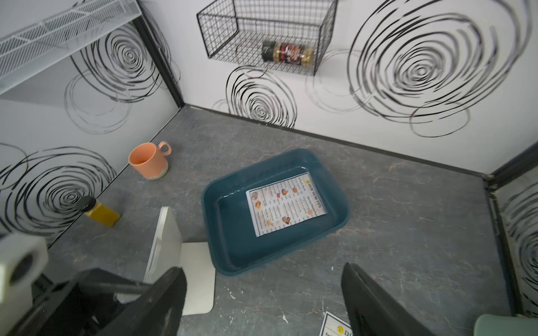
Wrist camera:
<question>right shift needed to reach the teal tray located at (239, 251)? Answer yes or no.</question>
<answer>No.</answer>
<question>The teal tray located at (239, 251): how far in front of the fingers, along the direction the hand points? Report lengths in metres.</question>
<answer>0.287 m from the fingertips.</answer>
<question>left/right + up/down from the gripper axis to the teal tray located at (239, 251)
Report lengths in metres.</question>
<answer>Shift 0.065 m to the left and 0.316 m down.</answer>
